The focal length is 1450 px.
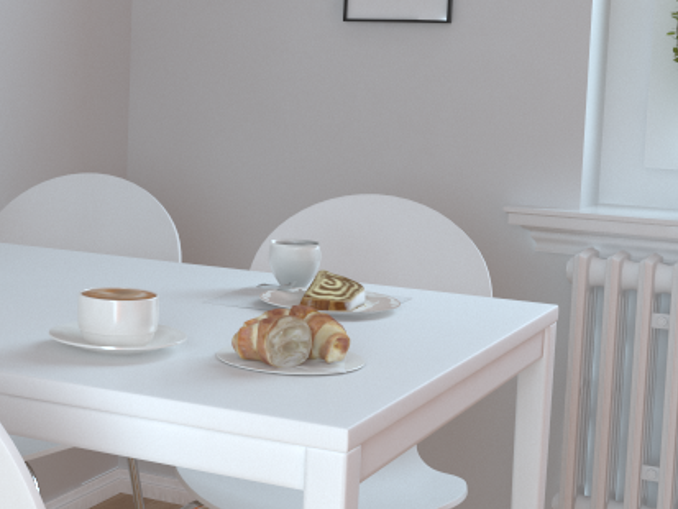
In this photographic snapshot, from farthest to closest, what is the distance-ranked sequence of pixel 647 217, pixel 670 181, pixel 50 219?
1. pixel 670 181
2. pixel 647 217
3. pixel 50 219

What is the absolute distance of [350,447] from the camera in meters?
1.39

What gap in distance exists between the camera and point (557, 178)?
3.20 meters

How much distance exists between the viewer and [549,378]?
2.14 m

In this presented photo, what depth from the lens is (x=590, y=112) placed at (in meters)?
3.20

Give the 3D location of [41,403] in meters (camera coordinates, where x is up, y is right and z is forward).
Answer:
(-0.16, -0.31, 1.52)

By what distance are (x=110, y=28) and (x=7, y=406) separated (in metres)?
2.04

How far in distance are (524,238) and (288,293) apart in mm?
1253

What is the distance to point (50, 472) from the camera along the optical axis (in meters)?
3.37

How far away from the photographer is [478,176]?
3257mm

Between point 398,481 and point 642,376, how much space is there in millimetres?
855

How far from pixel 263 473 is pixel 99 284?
75 centimetres

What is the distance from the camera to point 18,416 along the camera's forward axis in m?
1.53

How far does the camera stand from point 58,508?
3.38 meters

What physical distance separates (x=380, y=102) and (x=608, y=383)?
30.9 inches

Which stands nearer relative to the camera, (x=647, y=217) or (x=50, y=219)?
(x=50, y=219)

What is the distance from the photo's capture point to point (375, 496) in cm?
225

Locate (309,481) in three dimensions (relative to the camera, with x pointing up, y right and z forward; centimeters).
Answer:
(-22, -3, 140)

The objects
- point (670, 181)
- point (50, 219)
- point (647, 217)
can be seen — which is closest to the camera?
point (50, 219)

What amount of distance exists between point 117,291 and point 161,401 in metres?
0.24

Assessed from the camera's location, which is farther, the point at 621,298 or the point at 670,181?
the point at 670,181

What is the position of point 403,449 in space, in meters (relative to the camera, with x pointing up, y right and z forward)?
(-0.20, 0.06, 1.57)
